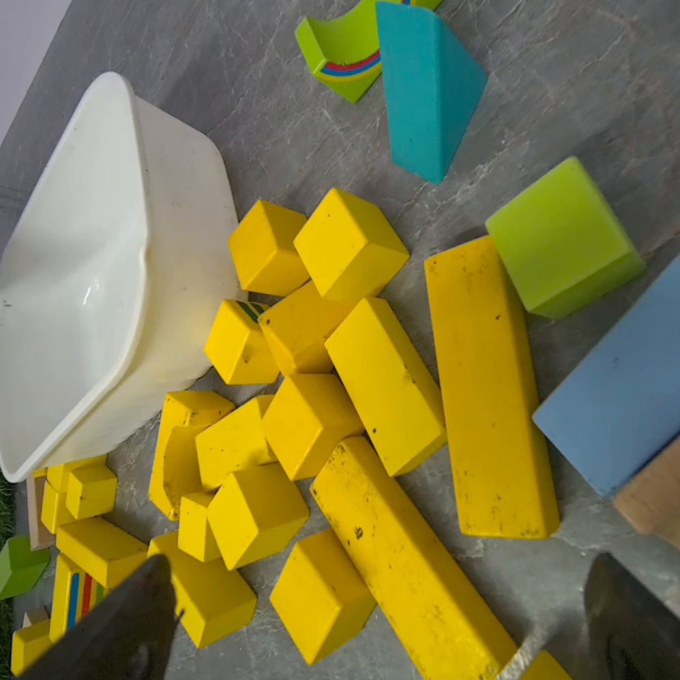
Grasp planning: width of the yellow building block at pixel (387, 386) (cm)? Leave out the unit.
3.3
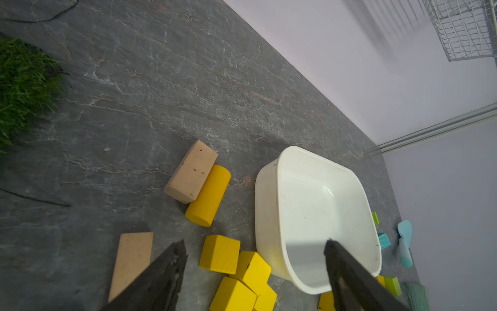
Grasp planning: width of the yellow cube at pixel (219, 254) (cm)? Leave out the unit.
3.9
